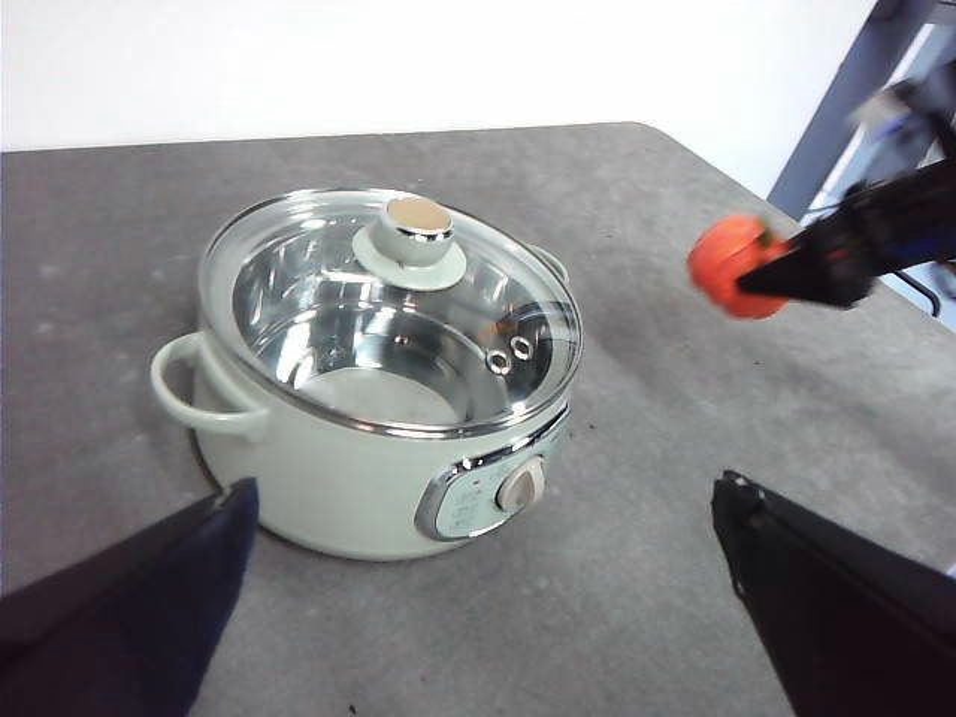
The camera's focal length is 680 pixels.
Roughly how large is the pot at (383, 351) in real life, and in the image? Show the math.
True size ≈ 23.3 cm
Edges: (198, 292), (555, 460)
Size in pixels = sqrt((555 - 198)^2 + (460 - 292)^2) = 395 px
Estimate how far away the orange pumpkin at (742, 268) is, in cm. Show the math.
True size ≈ 6.8 cm
Edges: (713, 302), (774, 234)
Size in pixels = sqrt((774 - 713)^2 + (302 - 234)^2) = 91 px
Distance from the camera = focal length * true size / size in pixels = 680 * 6.8 / 91 = 50.8 cm
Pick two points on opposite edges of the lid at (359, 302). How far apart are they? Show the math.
True size ≈ 23.5 cm
Edges: (209, 249), (569, 377)
Size in pixels = sqrt((569 - 209)^2 + (377 - 249)^2) = 382 px
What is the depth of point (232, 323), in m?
0.380
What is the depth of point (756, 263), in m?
0.499
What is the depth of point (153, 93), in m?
0.731
